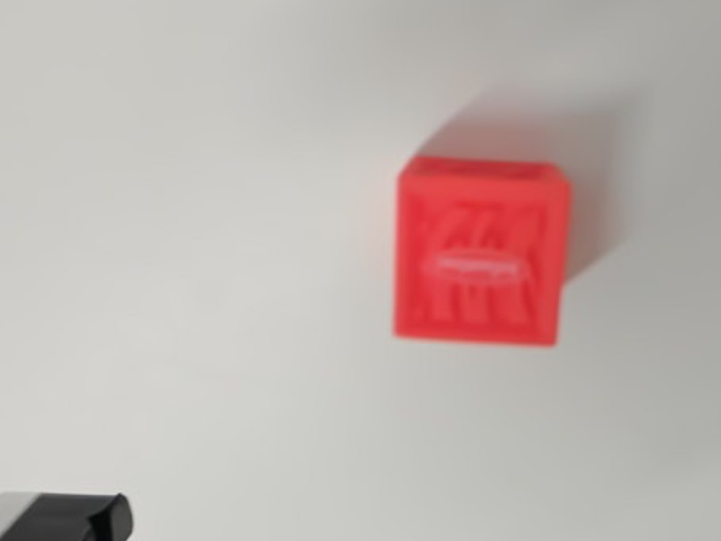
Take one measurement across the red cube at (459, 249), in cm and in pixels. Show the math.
Real span ≈ 5.3 cm
Opposite edges: (397, 246), (563, 255)
Span in pixels = √((563 − 397)² + (255 − 246)²) = 166 px
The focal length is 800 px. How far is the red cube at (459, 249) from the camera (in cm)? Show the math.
Depth = focal length × real span / span in pixels = 800 × 5.3 / 166 = 25.5 cm
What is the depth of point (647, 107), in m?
0.29
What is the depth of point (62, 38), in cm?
28.0
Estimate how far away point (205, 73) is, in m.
0.28
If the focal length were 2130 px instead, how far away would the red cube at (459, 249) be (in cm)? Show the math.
Depth = focal length × real span / span in pixels = 2130 × 5.3 / 166 = 68.0 cm
